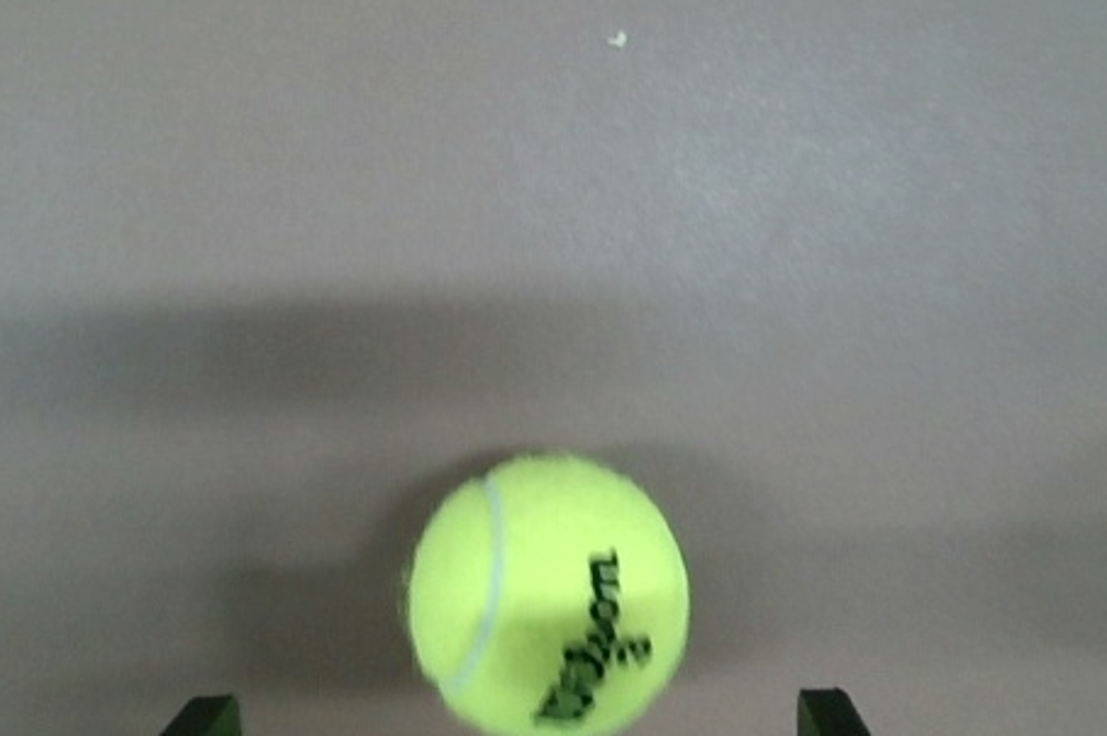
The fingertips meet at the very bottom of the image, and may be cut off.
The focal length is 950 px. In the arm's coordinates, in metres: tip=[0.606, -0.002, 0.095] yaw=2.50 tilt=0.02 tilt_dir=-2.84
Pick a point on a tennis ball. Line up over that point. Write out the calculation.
Tennis ball: pixel (547, 610)
Where the gripper would land: (528, 643)
Gap right in the picture: about 0.004 m
Gap up in the picture: about 0.007 m
Picture right, in the arm's axes = (cos(yaw), sin(yaw)) = (cos(2.50), sin(2.50)) = (-0.801, 0.598)
Picture up, in the arm's axes = (-sin(yaw), cos(yaw)) = (-0.598, -0.801)
Move = gap right * picture right + gap up * picture up = 0.004 * (-0.801, 0.598) + 0.007 * (-0.598, -0.801) = (-0.007, -0.003) m
Target = tip + move = (0.606, -0.002) + (-0.007, -0.003) = (0.599, -0.005) m
Distance to move = sqrt((-0.007)^2 + (-0.003)^2) = 0.008 m
Already lined up (within 0.02 m)? 0.008 < 0.02, so yes
